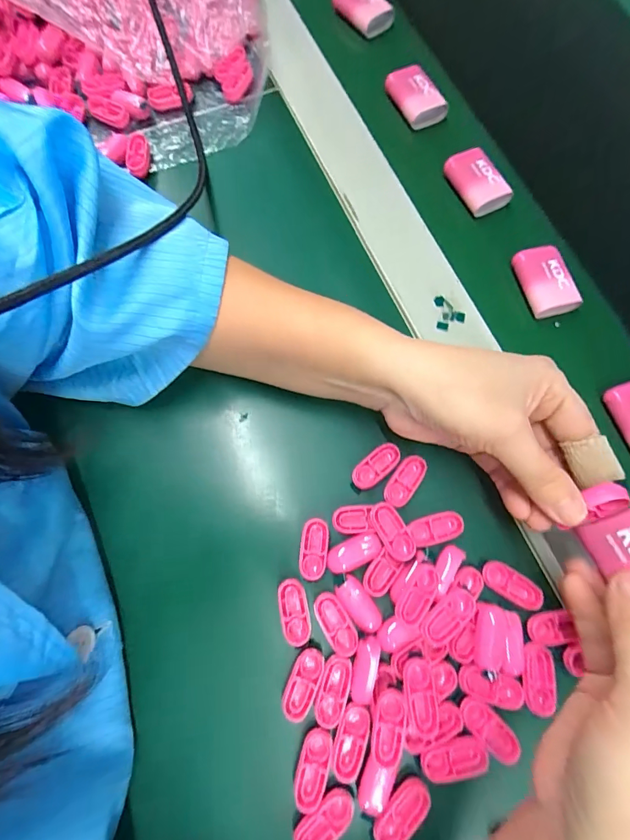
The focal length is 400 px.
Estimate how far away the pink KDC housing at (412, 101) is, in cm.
33.8
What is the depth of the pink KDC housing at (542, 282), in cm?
29.3
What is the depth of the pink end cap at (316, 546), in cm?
23.8
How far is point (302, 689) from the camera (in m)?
0.216
